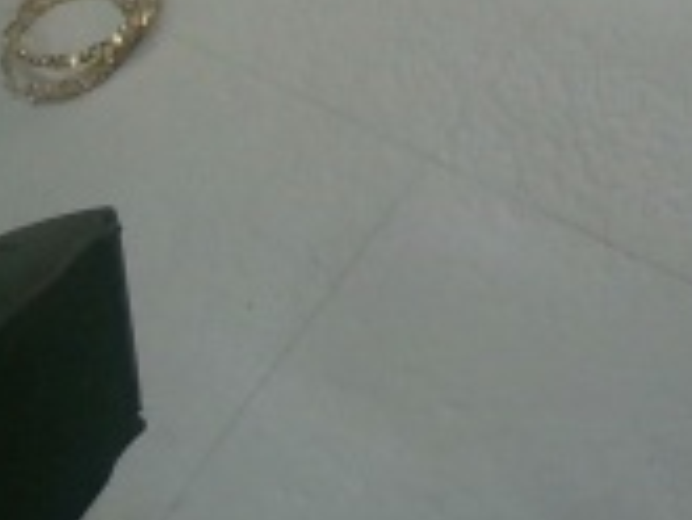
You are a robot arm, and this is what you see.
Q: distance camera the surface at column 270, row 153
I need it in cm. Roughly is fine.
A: 24 cm from the camera.
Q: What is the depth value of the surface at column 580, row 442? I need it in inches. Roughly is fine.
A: Approximately 7 in.
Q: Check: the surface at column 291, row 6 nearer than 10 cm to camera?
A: No
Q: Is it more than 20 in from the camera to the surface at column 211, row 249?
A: No
